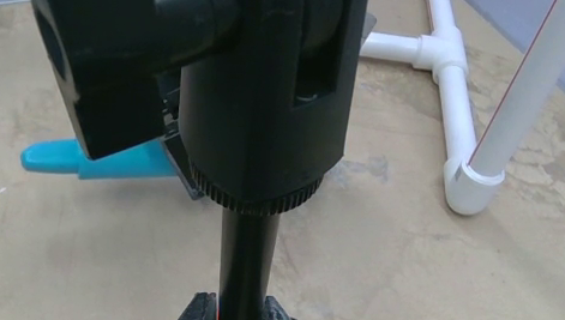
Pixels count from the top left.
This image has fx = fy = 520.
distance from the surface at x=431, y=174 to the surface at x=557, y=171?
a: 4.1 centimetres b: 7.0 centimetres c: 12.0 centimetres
c
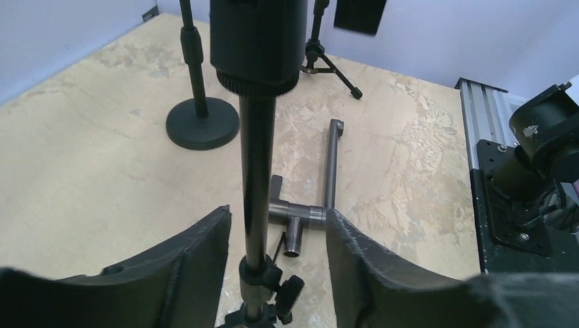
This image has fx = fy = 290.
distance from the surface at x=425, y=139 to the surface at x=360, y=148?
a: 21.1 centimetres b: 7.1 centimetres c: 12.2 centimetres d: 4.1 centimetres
c
